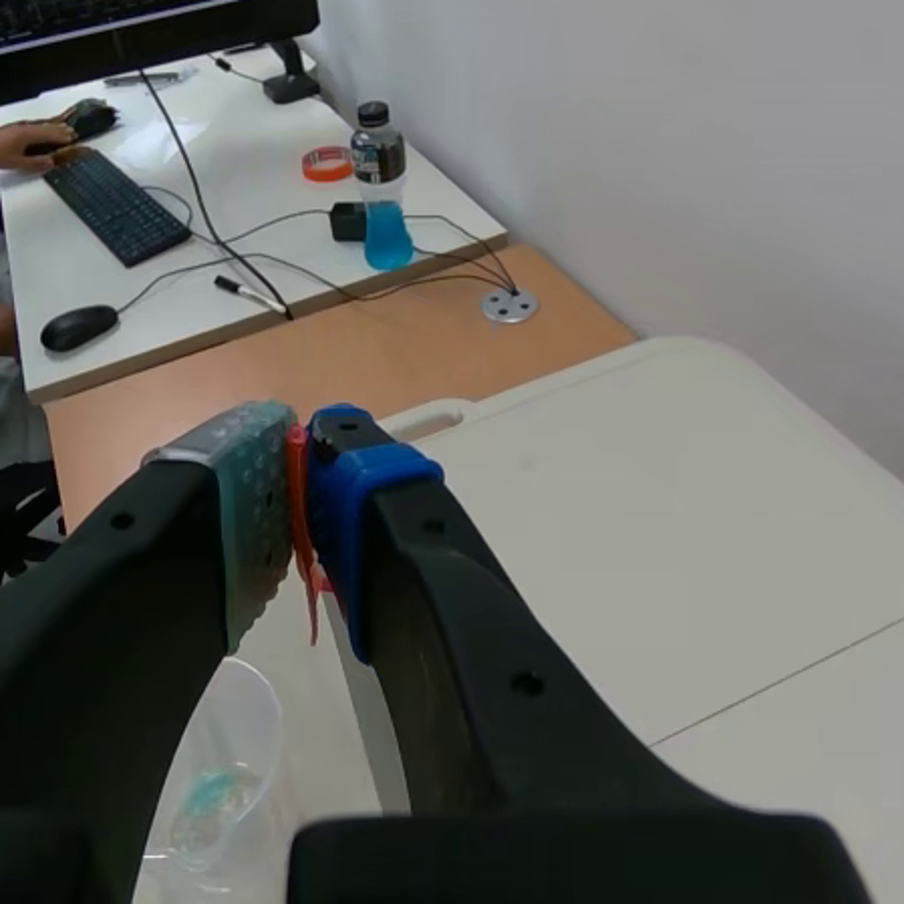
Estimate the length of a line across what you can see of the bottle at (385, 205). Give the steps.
True span ≈ 22.5 cm
Endpoints: (373, 102), (393, 268)
Span in pixels = √((393 - 373)² + (268 - 102)²) = 167 px
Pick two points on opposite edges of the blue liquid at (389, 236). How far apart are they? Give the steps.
True span ≈ 9.1 cm
Endpoints: (389, 202), (389, 268)
Span in pixels = 268 - 202 = 66 px
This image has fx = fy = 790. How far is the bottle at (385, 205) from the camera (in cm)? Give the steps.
Distance from the camera = focal length × true span / span in pixels = 790 × 22.5 / 167 = 106.4 cm
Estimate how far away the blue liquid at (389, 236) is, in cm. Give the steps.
Distance from the camera = focal length × true span / span in pixels = 790 × 9.1 / 66 = 108.9 cm
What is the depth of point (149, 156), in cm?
143.5
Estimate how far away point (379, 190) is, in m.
1.031
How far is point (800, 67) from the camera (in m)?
0.621
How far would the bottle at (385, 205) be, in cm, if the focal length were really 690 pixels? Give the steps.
Distance from the camera = focal length × true span / span in pixels = 690 × 22.5 / 167 = 93.0 cm
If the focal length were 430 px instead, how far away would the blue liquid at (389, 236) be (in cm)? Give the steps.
Distance from the camera = focal length × true span / span in pixels = 430 × 9.1 / 66 = 59.3 cm
